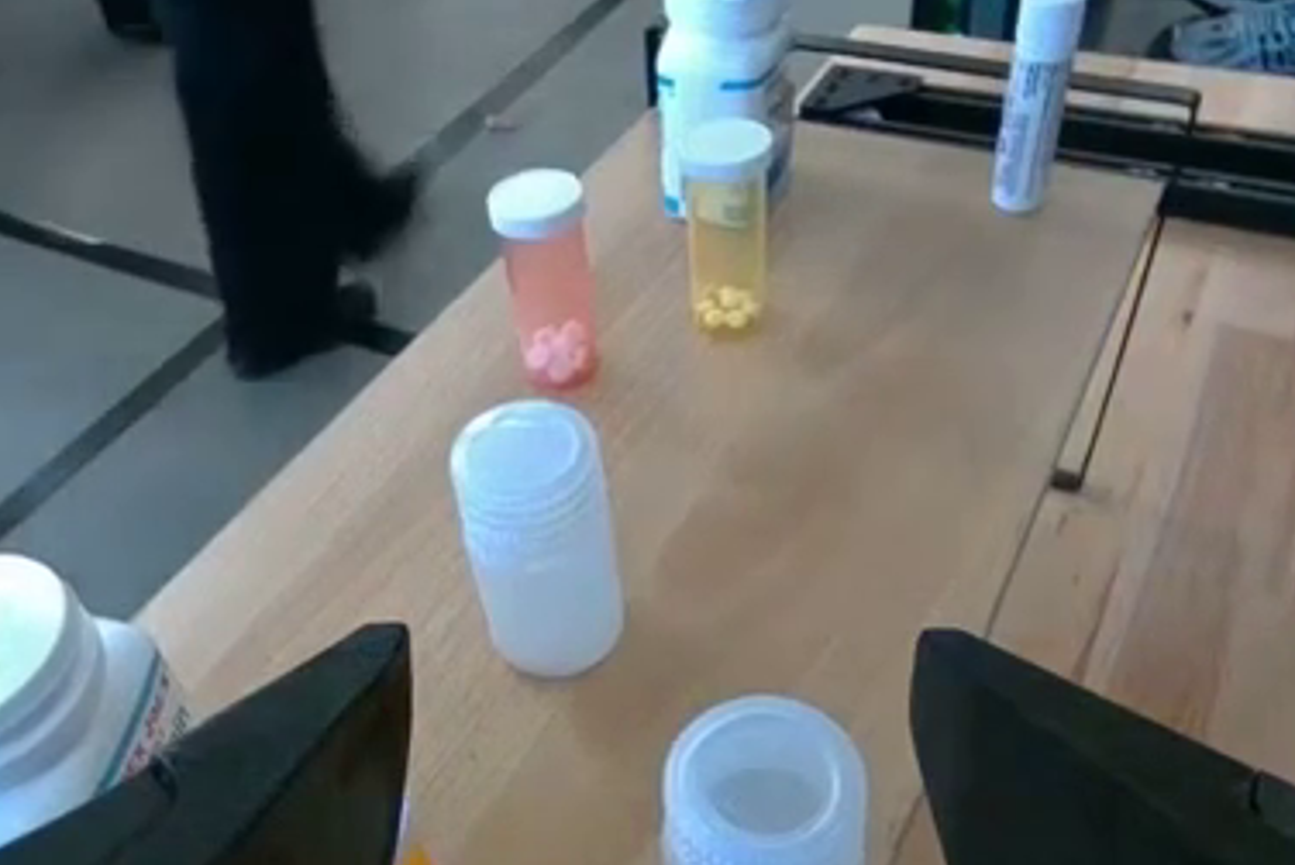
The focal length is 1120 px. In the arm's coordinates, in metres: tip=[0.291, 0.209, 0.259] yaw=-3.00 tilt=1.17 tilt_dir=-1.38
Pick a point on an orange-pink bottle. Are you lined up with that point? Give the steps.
Orange-pink bottle: pixel (532, 201)
Where the gripper would land, going straight down: below the picture
Offset right in the picture: about -0.032 m
Offset up in the picture: about 0.212 m
Picture right, in the arm's axes = (cos(yaw), sin(yaw)) = (cos(-3.00), sin(-3.00)) = (-0.990, -0.141)
Picture up, in the arm's axes = (-sin(yaw), cos(yaw)) = (0.141, -0.990)
Move = offset right * picture right + offset up * picture up = -0.032 * (-0.990, -0.141) + 0.212 * (0.141, -0.990) = (0.062, -0.205) m
Goal = tip + move = (0.291, 0.209) + (0.062, -0.205) = (0.353, 0.004) m
Length of the move = sqrt(0.062^2 + (-0.205)^2) = 0.214 m
Lined up (within 0.02 m)? 0.214 >= 0.02, so no
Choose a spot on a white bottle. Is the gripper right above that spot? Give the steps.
White bottle: pixel (5, 701)
Where the gripper would land, going straight down: below the picture
Offset right in the picture: about -0.108 m
Offset up in the picture: about 0.038 m
Picture right, in the arm's axes = (cos(yaw), sin(yaw)) = (cos(-3.00), sin(-3.00)) = (-0.990, -0.141)
Picture up, in the arm's axes = (-sin(yaw), cos(yaw)) = (0.141, -0.990)
Move = offset right * picture right + offset up * picture up = -0.108 * (-0.990, -0.141) + 0.038 * (0.141, -0.990) = (0.112, -0.022) m
Goal = tip + move = (0.291, 0.209) + (0.112, -0.022) = (0.403, 0.187) m
Length of the move = sqrt(0.112^2 + (-0.022)^2) = 0.114 m
Lined up (within 0.02 m)? 0.114 >= 0.02, so no
